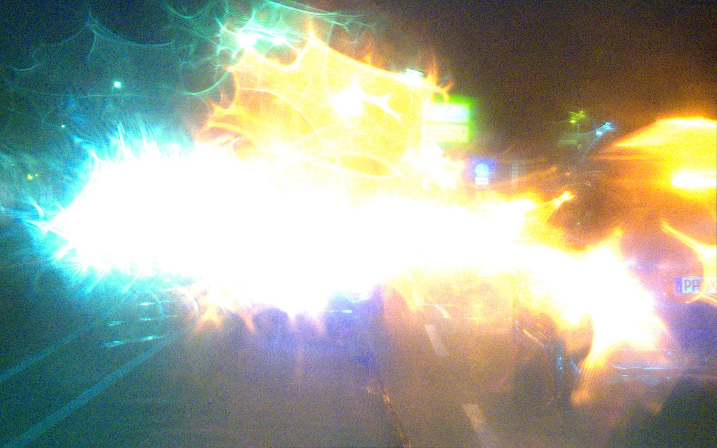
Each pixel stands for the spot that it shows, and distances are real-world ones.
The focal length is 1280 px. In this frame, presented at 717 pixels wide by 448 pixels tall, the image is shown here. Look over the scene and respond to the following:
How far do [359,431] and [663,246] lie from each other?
230cm

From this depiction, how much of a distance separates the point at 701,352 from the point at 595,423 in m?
0.81

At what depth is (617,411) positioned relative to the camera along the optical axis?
8.05 metres

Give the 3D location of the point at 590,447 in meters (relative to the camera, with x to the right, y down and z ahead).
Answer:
(1.47, 1.41, 8.00)

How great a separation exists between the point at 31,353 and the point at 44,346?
0.62 meters

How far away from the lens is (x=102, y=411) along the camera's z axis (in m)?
9.22

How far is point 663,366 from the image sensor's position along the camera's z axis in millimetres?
8031

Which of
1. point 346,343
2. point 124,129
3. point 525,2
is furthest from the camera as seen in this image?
point 124,129

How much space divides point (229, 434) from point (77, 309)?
948 centimetres

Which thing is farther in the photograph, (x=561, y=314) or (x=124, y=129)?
(x=124, y=129)

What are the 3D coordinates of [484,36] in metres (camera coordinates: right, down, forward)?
(6.16, -8.71, 61.28)

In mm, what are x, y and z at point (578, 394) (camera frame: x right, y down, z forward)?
(1529, 1197, 8801)

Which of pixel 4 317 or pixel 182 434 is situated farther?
pixel 4 317

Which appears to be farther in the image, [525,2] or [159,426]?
[525,2]

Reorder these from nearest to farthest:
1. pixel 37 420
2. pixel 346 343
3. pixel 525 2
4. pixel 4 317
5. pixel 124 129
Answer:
pixel 37 420
pixel 346 343
pixel 4 317
pixel 525 2
pixel 124 129

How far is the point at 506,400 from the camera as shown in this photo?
989 cm

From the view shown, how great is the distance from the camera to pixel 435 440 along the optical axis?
8268 millimetres

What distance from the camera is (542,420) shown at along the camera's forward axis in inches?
347

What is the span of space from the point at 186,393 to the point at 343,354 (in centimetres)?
475

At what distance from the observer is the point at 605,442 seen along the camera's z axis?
8138 millimetres

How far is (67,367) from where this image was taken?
11.4m

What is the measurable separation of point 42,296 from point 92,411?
10220 mm

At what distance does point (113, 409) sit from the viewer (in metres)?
9.21
